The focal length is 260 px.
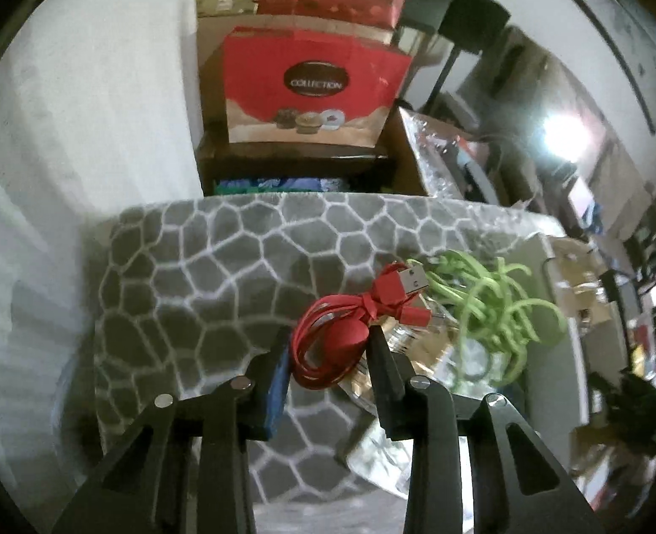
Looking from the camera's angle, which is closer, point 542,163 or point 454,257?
point 454,257

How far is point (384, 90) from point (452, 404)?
1.707 ft

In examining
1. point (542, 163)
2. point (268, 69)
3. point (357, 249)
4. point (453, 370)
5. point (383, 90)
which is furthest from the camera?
point (542, 163)

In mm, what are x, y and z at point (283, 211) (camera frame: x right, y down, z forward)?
(-35, -44, 201)

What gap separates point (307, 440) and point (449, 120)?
1.034 meters

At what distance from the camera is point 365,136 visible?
52.2 cm

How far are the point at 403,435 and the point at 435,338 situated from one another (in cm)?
8.8

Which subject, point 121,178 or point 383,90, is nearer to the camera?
point 121,178

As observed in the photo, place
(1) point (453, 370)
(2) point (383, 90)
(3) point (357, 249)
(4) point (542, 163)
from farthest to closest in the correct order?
1. (4) point (542, 163)
2. (2) point (383, 90)
3. (3) point (357, 249)
4. (1) point (453, 370)

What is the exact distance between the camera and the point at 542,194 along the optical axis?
0.466 m

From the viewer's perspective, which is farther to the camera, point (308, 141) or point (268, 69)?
point (308, 141)

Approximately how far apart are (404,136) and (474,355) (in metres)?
0.508

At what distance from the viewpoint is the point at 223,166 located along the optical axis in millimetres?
483

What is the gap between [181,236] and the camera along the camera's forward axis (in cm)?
17.5

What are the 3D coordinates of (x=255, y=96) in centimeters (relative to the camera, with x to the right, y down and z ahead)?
(-13.1, -30.7, 38.4)

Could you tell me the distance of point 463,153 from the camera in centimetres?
56.4

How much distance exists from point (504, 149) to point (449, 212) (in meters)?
0.632

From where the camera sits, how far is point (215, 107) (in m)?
0.458

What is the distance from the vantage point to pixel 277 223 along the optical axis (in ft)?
0.640

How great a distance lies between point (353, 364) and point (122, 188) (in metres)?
0.311

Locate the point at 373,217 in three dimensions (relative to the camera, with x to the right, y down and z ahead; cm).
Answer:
(3.8, -4.2, 21.5)

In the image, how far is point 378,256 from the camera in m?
0.200

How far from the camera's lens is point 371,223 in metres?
0.212
